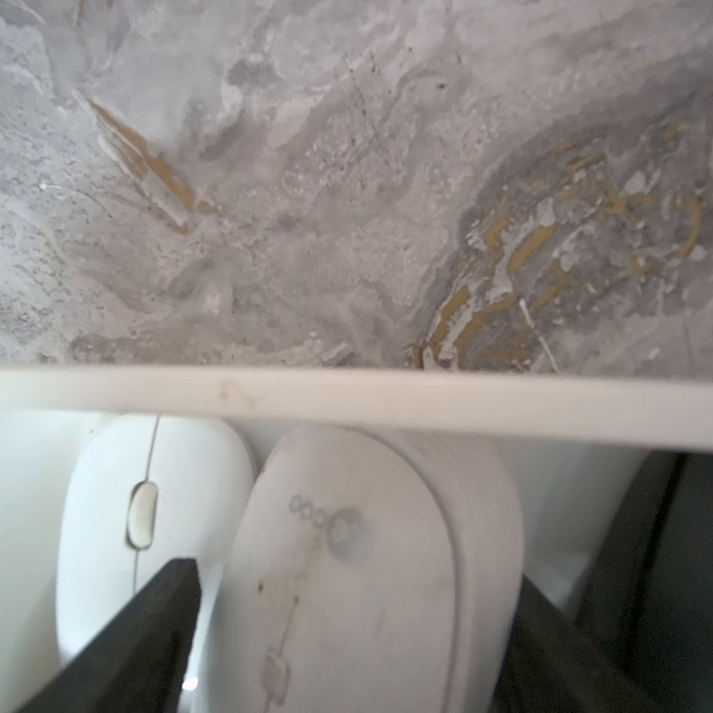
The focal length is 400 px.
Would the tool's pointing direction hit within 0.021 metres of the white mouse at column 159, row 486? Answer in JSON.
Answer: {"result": false}
